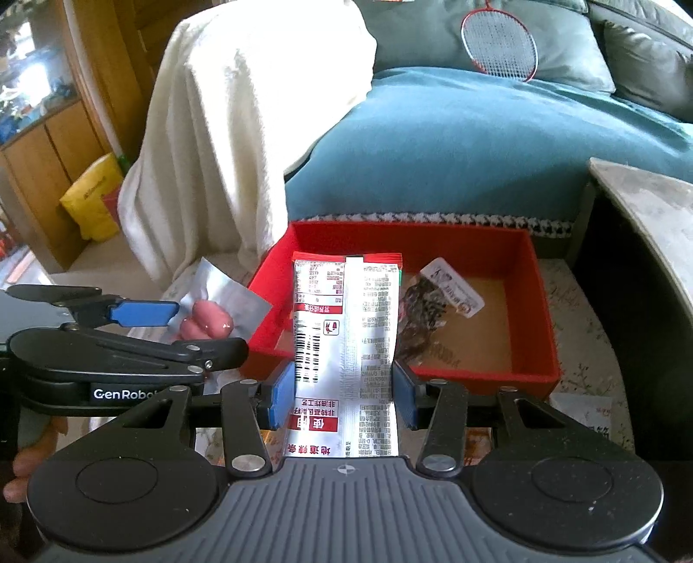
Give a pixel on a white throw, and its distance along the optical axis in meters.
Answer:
(243, 130), 0.316 meters

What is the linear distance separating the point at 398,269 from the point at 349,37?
0.562m

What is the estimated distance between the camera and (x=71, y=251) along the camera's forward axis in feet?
3.925

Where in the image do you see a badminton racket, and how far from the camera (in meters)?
(498, 43), 0.558 meters

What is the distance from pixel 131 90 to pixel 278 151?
71.40 inches

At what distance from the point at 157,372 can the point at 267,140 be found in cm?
27.3

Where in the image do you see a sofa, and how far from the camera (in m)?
(455,152), 0.313 m

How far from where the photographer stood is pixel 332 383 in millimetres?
139

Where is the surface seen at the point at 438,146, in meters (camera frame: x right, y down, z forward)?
(0.101, -0.159, 0.317)

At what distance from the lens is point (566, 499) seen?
0.039m

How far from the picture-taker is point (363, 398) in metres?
0.136

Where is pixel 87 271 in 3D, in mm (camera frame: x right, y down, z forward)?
(-1174, -98, 1122)

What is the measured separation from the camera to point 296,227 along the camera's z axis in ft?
1.269

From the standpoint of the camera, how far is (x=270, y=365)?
269 millimetres

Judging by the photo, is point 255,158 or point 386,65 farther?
point 386,65

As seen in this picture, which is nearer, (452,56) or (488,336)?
(488,336)

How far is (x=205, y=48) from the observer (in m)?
0.249

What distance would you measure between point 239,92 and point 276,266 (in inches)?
8.01

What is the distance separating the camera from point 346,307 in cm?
15.0

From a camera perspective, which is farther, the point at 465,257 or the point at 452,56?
the point at 452,56
